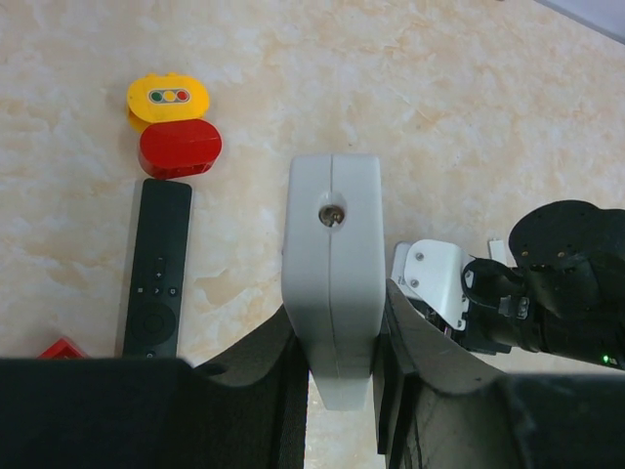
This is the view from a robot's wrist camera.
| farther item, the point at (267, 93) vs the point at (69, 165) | the point at (267, 93) |
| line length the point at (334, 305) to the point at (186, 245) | 29.6 centimetres |
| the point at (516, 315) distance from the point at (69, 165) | 36.4 centimetres |
